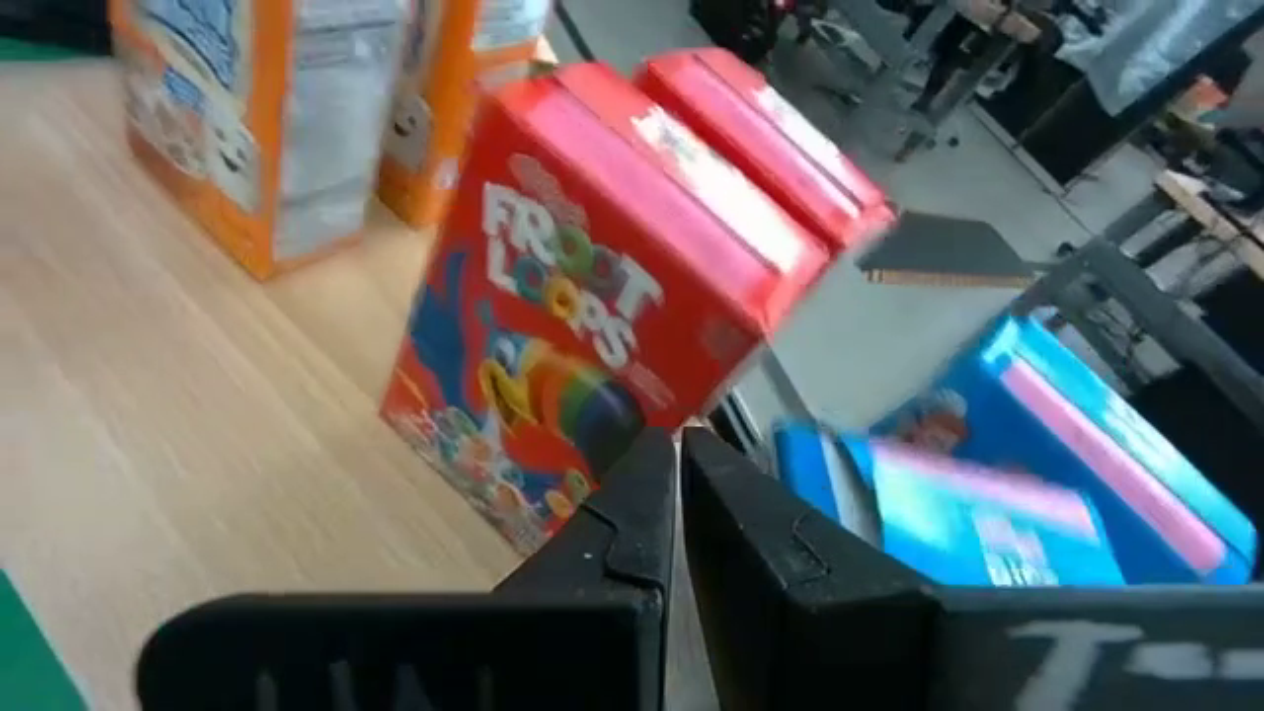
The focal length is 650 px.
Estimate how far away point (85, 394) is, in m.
0.171
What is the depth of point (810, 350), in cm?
200.9
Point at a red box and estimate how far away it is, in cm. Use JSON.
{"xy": [625, 267], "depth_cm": 12.6}
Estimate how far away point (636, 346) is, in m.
0.133
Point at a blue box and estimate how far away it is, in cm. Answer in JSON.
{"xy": [1020, 413], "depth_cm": 14.1}
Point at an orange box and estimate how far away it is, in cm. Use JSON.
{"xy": [257, 78], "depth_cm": 16.7}
